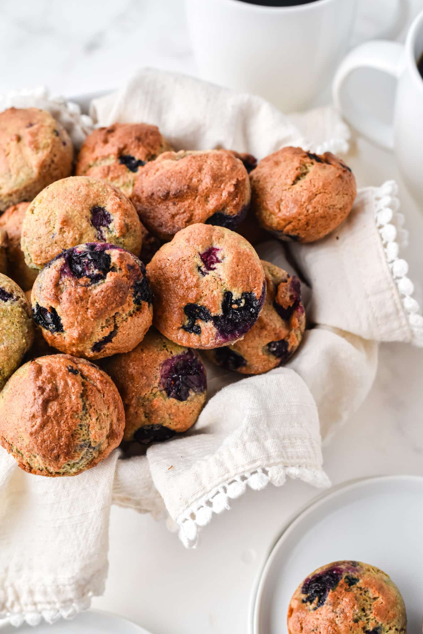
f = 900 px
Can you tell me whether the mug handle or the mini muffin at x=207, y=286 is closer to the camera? mini muffin
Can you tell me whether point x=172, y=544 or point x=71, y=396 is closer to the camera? point x=71, y=396
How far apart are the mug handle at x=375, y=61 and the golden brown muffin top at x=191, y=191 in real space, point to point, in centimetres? 15.4
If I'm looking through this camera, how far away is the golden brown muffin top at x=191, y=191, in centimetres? 43.6
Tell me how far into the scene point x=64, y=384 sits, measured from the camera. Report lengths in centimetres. 39.3
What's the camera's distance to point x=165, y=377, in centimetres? 42.5
